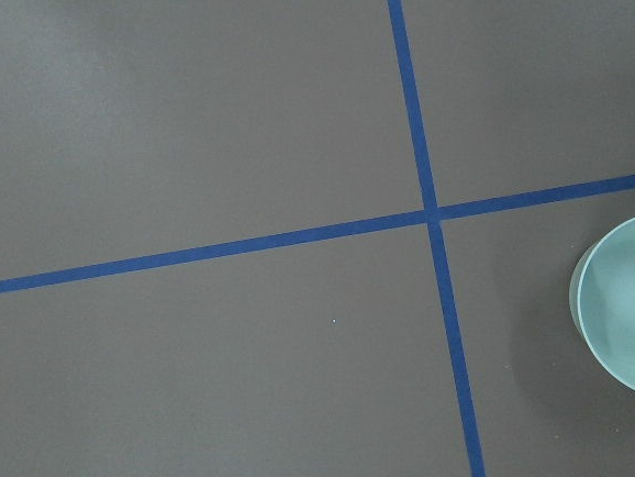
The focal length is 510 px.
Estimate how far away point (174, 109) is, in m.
0.412
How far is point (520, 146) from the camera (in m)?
0.383
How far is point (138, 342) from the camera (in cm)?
40.8
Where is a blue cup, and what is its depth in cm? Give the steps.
Pixel: (615, 281)
Edges: (615, 228), (615, 377)
Size in the image = 377 - 228 = 149 px
True size ≈ 10.8 cm
Depth = focal length · true size / size in the image = 510 · 10.8 / 149 = 37.0 cm
